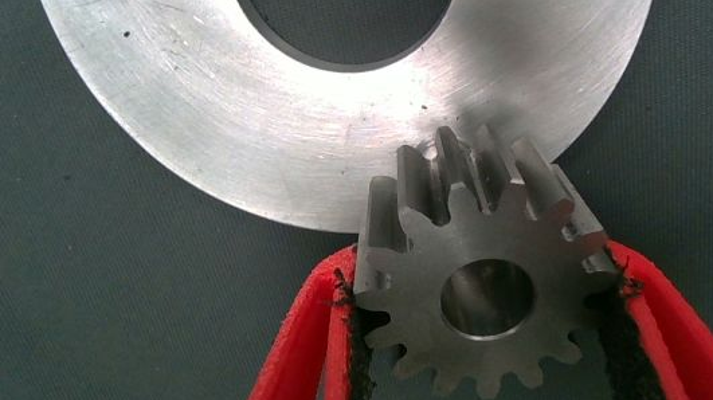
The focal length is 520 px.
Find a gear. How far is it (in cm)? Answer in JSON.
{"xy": [481, 257], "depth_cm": 7.8}
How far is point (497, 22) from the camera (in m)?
0.12
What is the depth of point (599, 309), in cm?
8.2
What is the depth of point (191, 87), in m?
0.12
